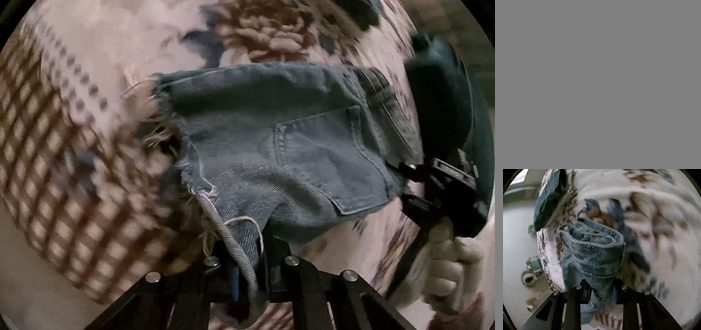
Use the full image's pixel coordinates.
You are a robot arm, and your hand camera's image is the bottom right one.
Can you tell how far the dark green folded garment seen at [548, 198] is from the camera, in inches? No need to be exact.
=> 7 in
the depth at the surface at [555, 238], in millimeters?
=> 322 mm
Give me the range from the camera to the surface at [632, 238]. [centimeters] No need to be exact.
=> 14 cm
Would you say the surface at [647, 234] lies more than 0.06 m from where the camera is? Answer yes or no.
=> yes
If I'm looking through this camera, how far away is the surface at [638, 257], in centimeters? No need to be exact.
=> 14 cm
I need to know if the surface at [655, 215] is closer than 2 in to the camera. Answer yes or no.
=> no
